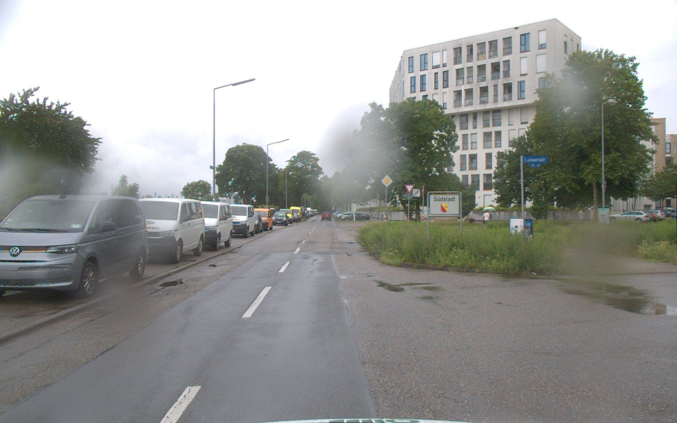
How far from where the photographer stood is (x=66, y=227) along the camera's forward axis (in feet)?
33.5

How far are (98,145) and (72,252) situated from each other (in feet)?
161

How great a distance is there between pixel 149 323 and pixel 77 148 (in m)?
51.8

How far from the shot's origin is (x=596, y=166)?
51629 millimetres

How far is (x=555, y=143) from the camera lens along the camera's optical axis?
55.1 m

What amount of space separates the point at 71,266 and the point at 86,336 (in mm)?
3042

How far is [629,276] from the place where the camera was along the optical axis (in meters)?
13.2

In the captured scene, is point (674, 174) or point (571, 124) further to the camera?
point (571, 124)

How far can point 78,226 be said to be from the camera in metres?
10.8

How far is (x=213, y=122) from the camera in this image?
32713 millimetres

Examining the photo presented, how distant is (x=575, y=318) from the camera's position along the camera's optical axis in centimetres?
819

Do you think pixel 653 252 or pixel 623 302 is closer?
pixel 623 302

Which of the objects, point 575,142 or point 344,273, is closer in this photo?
point 344,273

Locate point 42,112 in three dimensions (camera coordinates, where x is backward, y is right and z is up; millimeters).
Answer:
(-52418, -27800, 8398)

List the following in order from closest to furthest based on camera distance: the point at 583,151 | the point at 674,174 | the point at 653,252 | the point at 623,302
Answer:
the point at 623,302, the point at 653,252, the point at 674,174, the point at 583,151

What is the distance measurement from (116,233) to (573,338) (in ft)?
30.1

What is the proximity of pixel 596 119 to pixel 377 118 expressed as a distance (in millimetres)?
19967

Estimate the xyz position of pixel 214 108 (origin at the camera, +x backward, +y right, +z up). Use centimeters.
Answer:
(-3283, -748, 546)

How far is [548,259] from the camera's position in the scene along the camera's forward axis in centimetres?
1408

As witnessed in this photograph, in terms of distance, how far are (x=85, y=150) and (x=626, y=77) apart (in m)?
51.2

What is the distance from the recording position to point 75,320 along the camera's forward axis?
342 inches

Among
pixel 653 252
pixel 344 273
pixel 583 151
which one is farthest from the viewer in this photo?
pixel 583 151

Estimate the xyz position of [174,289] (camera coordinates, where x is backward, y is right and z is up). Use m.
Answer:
(-12.29, -3.65, -1.67)
